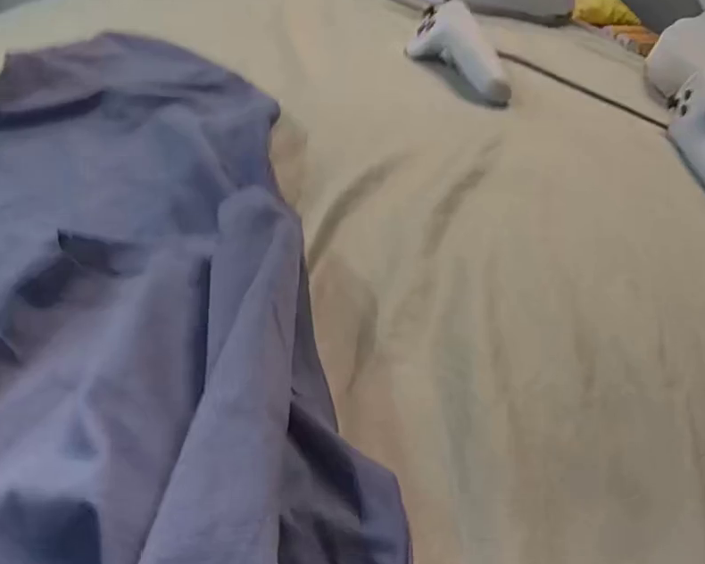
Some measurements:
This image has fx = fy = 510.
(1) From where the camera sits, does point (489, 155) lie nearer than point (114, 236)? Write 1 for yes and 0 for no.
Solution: 0
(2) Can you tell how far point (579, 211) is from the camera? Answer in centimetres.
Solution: 27.1
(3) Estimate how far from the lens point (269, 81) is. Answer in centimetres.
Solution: 36.7
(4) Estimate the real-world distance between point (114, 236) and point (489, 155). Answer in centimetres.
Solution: 22.4
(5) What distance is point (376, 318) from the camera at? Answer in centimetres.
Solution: 20.4
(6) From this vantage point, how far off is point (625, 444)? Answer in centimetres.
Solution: 17.1
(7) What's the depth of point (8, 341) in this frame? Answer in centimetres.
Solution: 18.9
